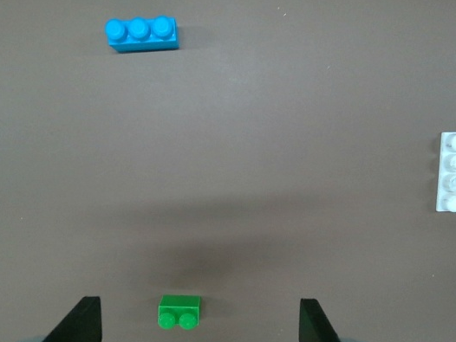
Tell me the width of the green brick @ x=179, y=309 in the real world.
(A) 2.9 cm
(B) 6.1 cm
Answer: (B) 6.1 cm
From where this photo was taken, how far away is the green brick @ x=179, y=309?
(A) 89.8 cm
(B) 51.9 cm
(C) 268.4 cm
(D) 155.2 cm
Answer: (B) 51.9 cm
